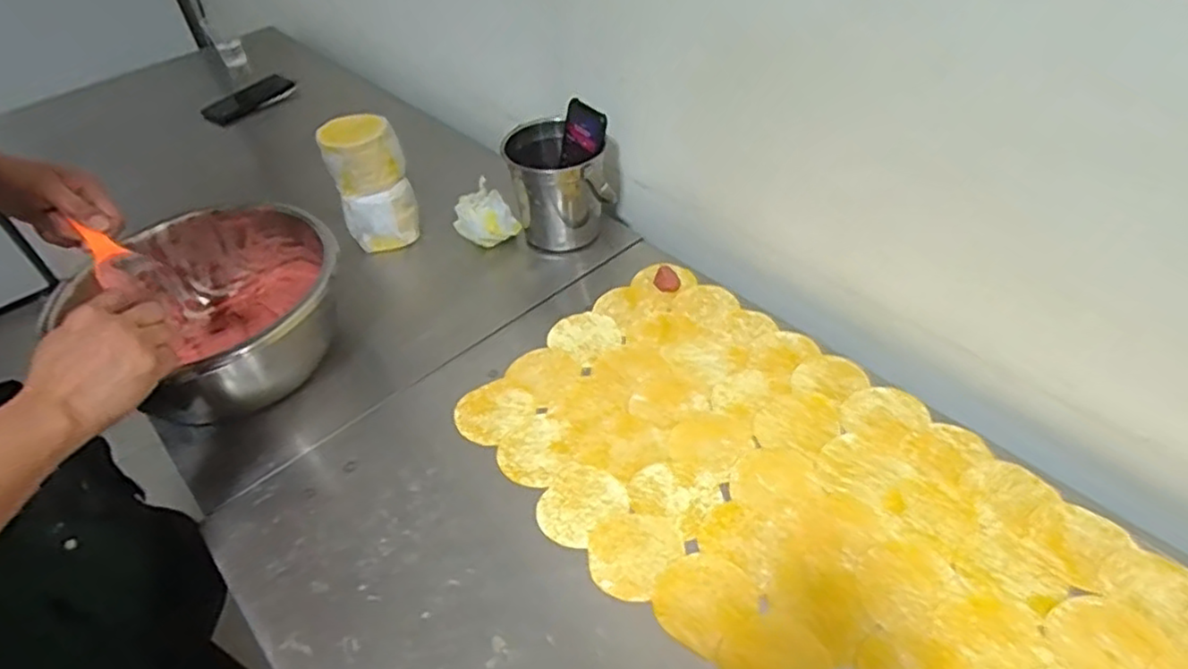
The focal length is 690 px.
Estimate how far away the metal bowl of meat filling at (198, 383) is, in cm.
79.0
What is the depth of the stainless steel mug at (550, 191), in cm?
91.5
